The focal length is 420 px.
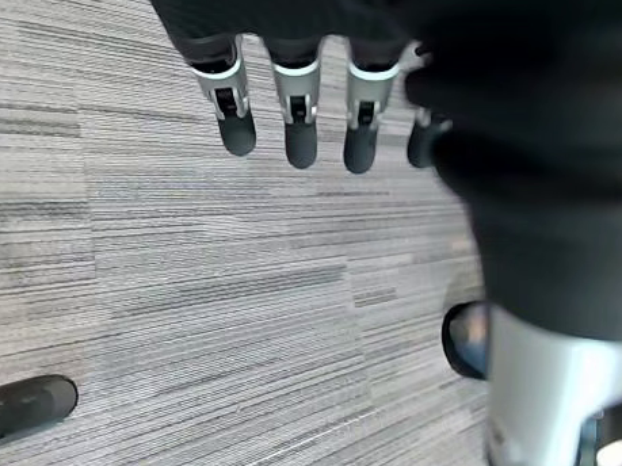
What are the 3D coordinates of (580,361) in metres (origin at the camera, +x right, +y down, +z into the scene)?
(0.044, 0.021, 0.065)

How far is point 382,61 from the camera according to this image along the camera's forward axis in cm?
12.3

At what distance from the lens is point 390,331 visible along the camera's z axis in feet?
2.616

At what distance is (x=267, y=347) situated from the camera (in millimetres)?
675

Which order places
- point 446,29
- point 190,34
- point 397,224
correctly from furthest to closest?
point 397,224
point 190,34
point 446,29

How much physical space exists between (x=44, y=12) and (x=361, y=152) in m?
0.609

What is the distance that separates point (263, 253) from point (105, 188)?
0.772 feet

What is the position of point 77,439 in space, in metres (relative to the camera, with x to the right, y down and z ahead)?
(-0.274, 0.246, 0.550)

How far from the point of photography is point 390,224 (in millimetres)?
838

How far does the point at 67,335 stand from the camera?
1.836 feet

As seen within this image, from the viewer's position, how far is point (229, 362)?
644mm

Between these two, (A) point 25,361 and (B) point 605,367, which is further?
(A) point 25,361

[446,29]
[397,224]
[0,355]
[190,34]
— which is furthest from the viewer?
[397,224]

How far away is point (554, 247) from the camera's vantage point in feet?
0.188

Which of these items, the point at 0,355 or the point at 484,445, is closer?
the point at 0,355

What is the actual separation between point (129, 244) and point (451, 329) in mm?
625

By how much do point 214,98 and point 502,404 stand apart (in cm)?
13.6

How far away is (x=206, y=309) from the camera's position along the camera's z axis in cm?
63.9

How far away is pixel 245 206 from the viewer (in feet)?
2.267

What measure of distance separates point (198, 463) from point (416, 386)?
16.14 inches

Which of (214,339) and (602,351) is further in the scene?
(214,339)

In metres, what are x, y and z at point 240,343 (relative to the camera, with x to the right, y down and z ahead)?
(-0.103, 0.165, 0.656)

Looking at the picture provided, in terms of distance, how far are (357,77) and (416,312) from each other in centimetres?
75.9
